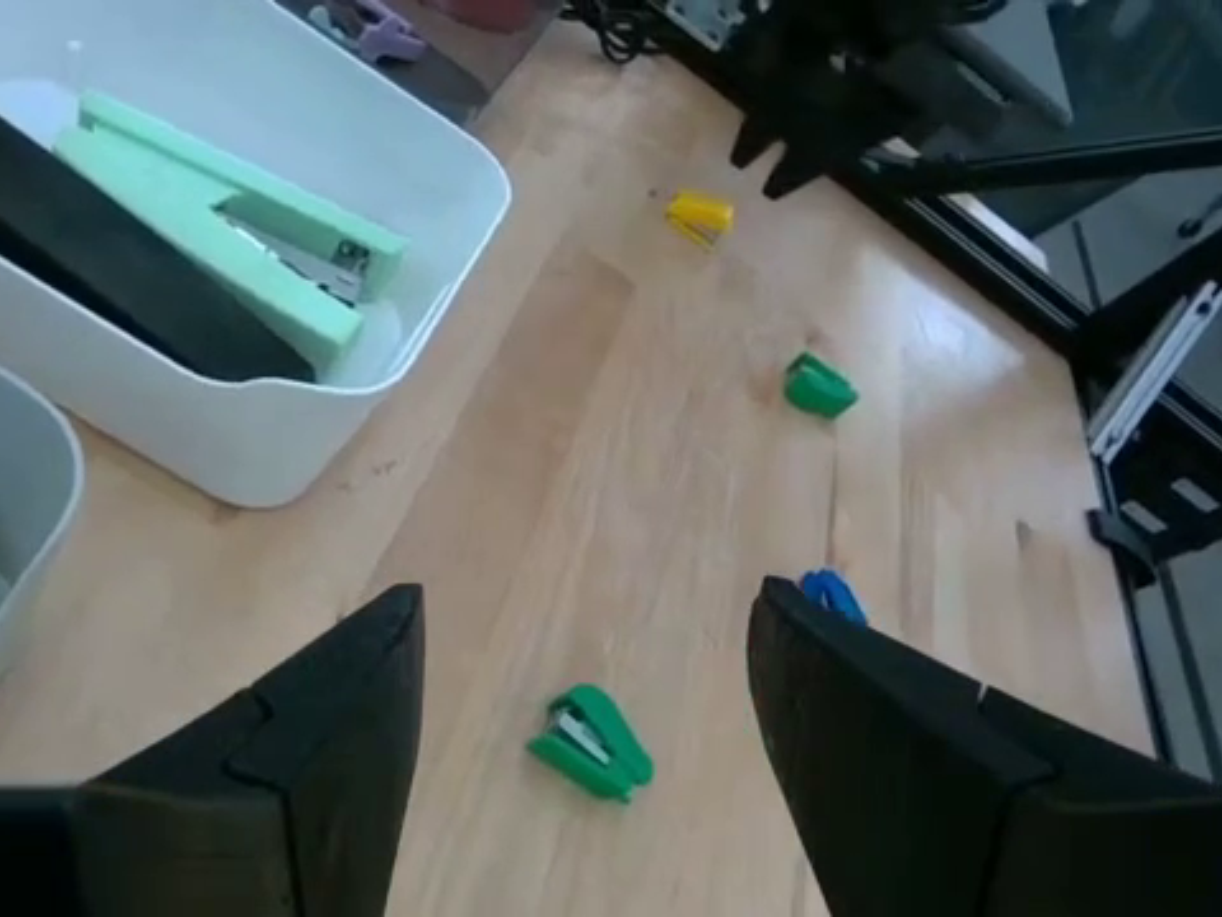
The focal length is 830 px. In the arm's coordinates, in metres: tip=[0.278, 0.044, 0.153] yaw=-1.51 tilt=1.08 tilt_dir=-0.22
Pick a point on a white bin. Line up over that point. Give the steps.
White bin: at (212, 62)
Where the gripper would land: (273, 858)
Gap right in the image ≈ -0.083 m
Gap up in the image ≈ 0.247 m
Image right, in the arm's axes = (cos(yaw), sin(yaw)) = (cos(-1.51), sin(-1.51)) = (0.061, -0.998)
Image up, in the arm's axes = (-sin(yaw), cos(yaw)) = (0.998, 0.061)
Move = gap right × image right + gap up × image up = -0.083 × (0.061, -0.998) + 0.247 × (0.998, 0.061) = (0.241, 0.098) m
New position = tip + move = (0.278, 0.044) + (0.241, 0.098) = (0.519, 0.142) m
Length of the move = √(0.241² + 0.098²) = 0.260 m
Lined up before moving (within 0.02 m)? 0.260 ≥ 0.02, so no
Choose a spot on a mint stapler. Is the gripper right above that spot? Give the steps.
Mint stapler: at (291, 253)
Where the gripper would land: (273, 858)
Gap right in the image ≈ -0.037 m (measured parallel to the ground, though from here the point appears right of the landing spot)
Gap up in the image ≈ 0.199 m
Image right, in the arm's axes = (cos(yaw), sin(yaw)) = (cos(-1.51), sin(-1.51)) = (0.061, -0.998)
Image up, in the arm's axes = (-sin(yaw), cos(yaw)) = (0.998, 0.061)
Move = gap right × image right + gap up × image up = -0.037 × (0.061, -0.998) + 0.199 × (0.998, 0.061) = (0.196, 0.049) m
New position = tip + move = (0.278, 0.044) + (0.196, 0.049) = (0.474, 0.093) m
Length of the move = √(0.196² + 0.049²) = 0.202 m
Lined up (within 0.02 m)? 0.202 ≥ 0.02, so no
